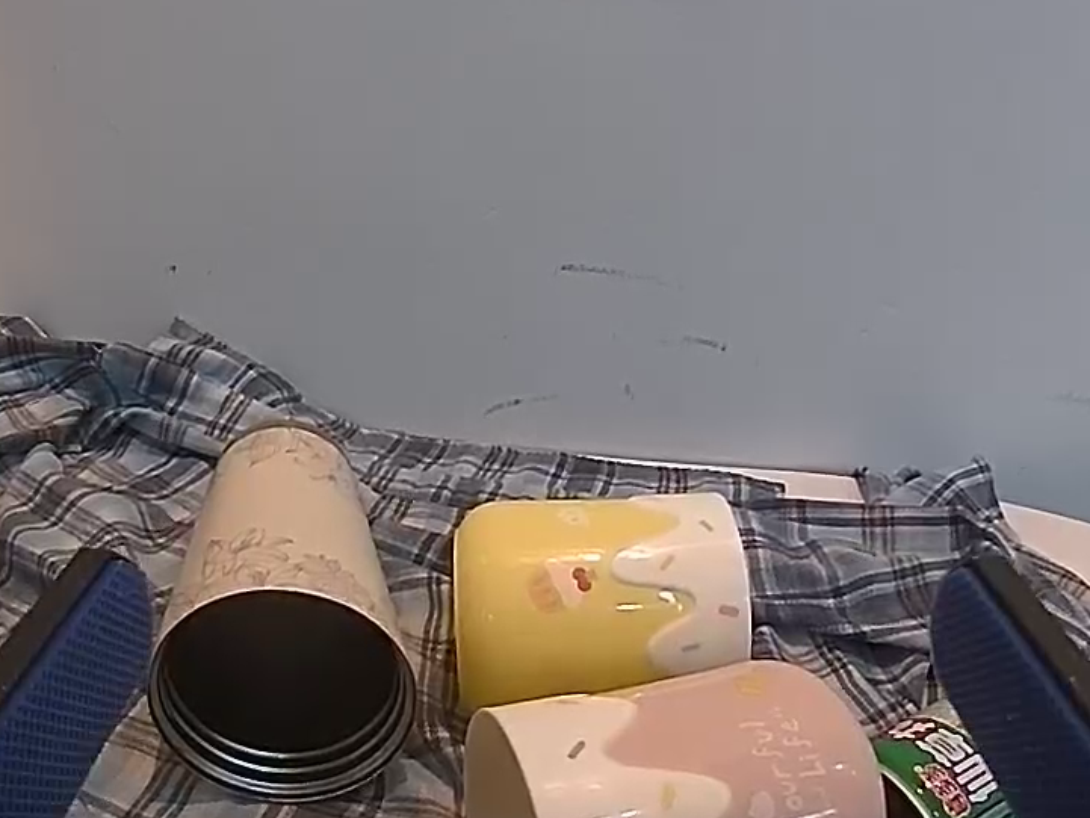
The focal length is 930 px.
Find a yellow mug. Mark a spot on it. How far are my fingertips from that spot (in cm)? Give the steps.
Where the fingertips would meet: at (540, 546), depth ≈ 12.9 cm
Yellow mug: at (566, 593), depth ≈ 28.1 cm
Ahead = object depth − fingertip depth = 28.1 − 12.9 = 15.2 cm
Right of the fingertips ≈ 0.9 cm
Down from the fingertips ≈ 5.9 cm
Total distance = √(ahead² + right² + down²) = √(15.2² + 0.9² + 5.9²) = 16.3 cm
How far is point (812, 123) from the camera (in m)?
0.494
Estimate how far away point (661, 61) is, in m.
0.495
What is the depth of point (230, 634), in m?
0.284
